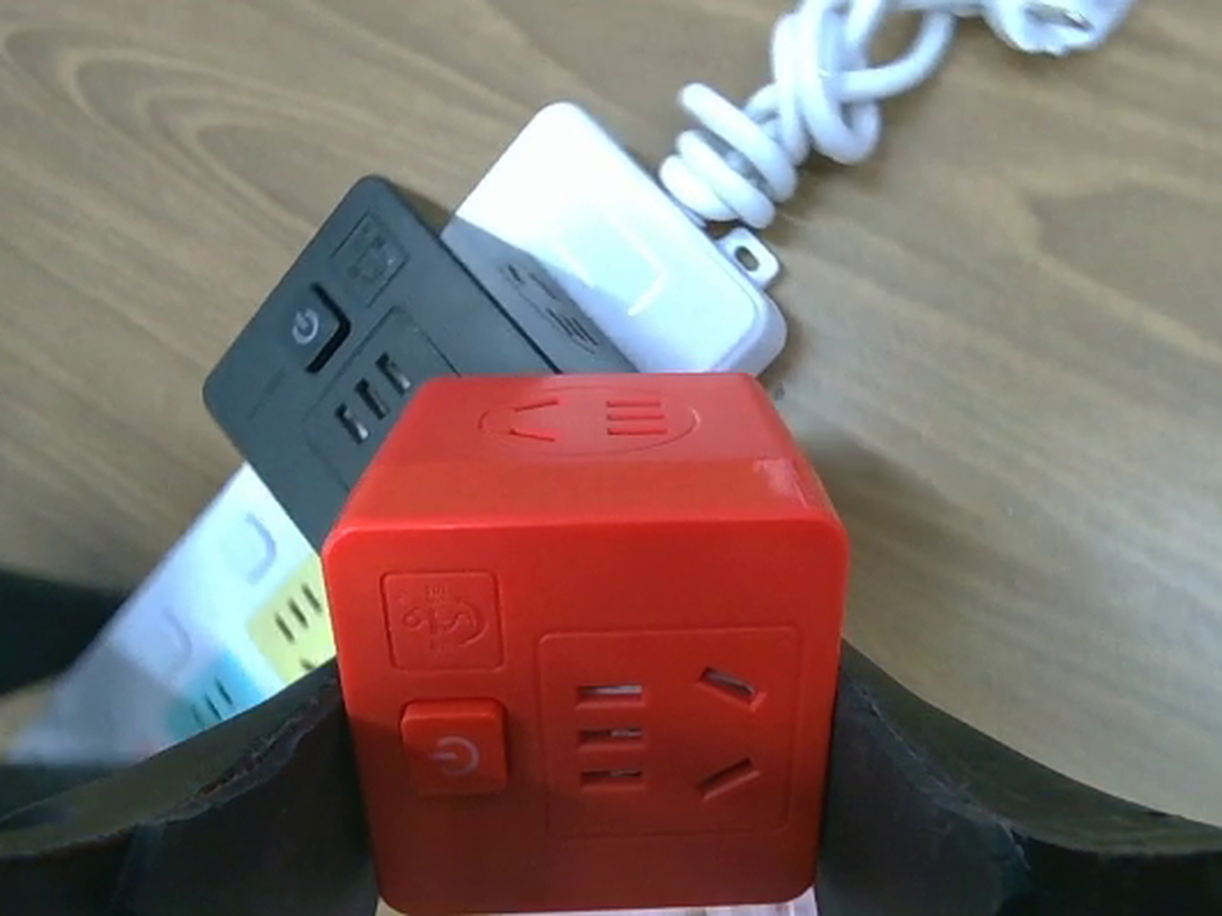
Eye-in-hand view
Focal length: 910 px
Prompt: Cutting the photo along a vertical line between the red cube plug and the black adapter, which half, left or right, would the red cube plug end up in?
A. right
B. left
Response: A

Prompt: If the image is given a quarter turn counterclockwise, would the red cube plug end up above or below the black adapter?
A. below
B. above
Response: B

Prompt: With one ping from a sonar on the camera, would it pick up the echo off the red cube plug after the one off the black adapter?
A. yes
B. no
Response: B

Prompt: With depth measured from the camera, does `depth(the red cube plug) < depth(the black adapter)` hold?
A. no
B. yes
Response: B

